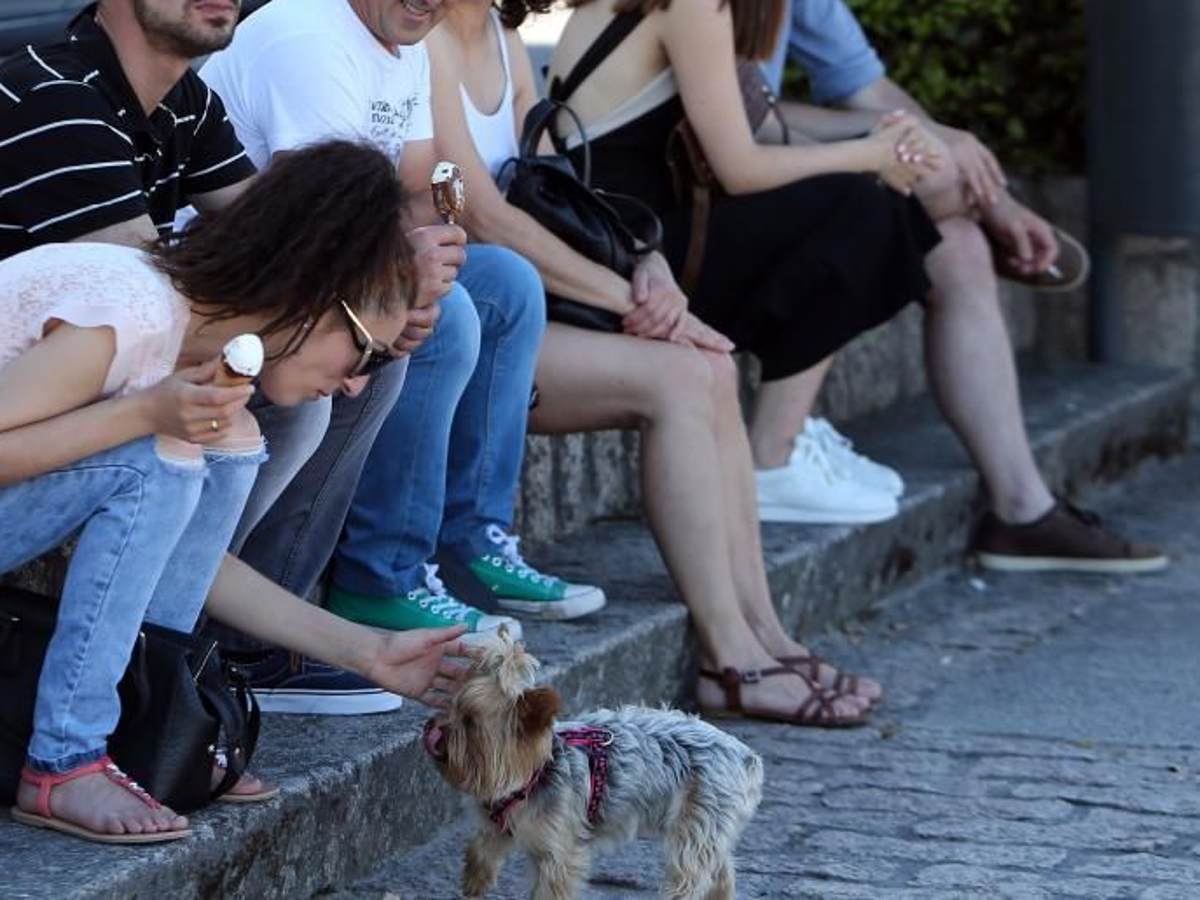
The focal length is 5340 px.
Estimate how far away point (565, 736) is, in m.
7.399
